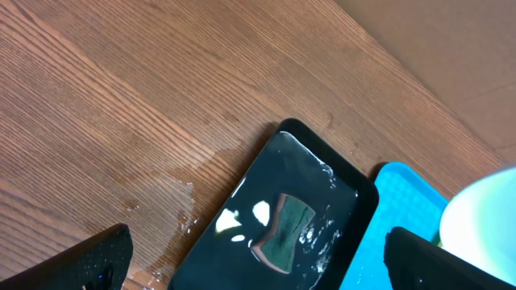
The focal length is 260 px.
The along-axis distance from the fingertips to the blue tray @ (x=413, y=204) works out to 286 mm.
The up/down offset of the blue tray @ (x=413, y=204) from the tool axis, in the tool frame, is 214 mm down.
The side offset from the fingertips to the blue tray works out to 265 mm right.
